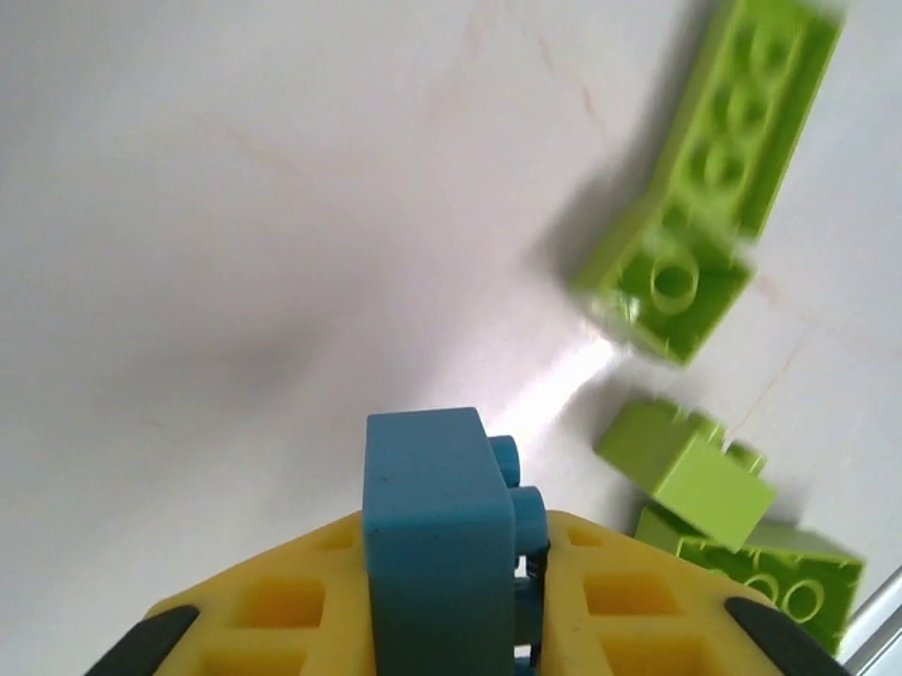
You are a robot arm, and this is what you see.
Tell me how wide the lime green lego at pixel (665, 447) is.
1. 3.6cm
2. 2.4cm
2
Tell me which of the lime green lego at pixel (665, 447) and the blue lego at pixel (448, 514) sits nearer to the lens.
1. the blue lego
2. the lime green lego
1
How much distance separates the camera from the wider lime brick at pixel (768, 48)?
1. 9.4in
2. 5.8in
2
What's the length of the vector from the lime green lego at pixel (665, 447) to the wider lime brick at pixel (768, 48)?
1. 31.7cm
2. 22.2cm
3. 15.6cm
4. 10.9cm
4
